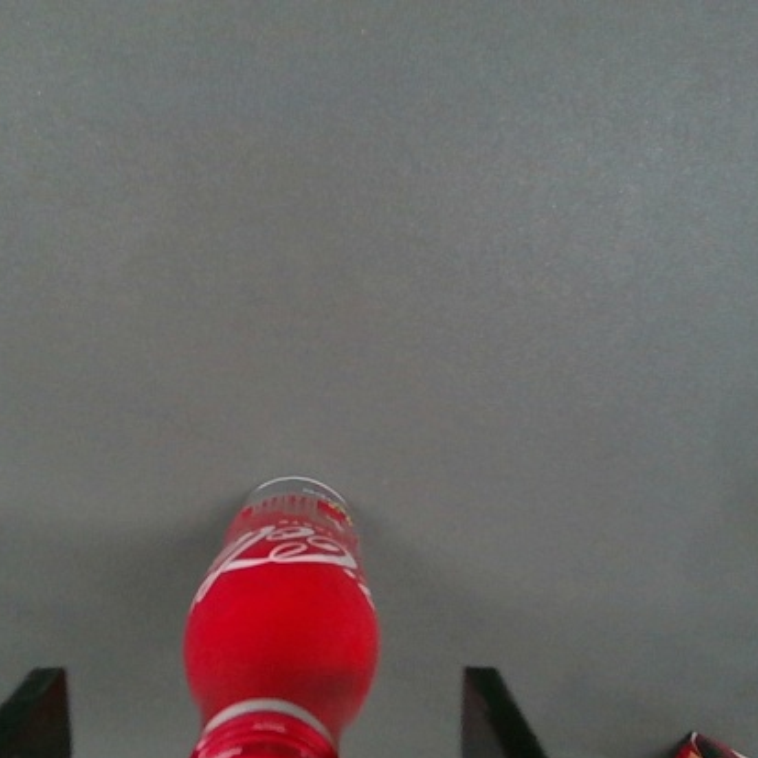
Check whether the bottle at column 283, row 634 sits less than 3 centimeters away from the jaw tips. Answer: yes
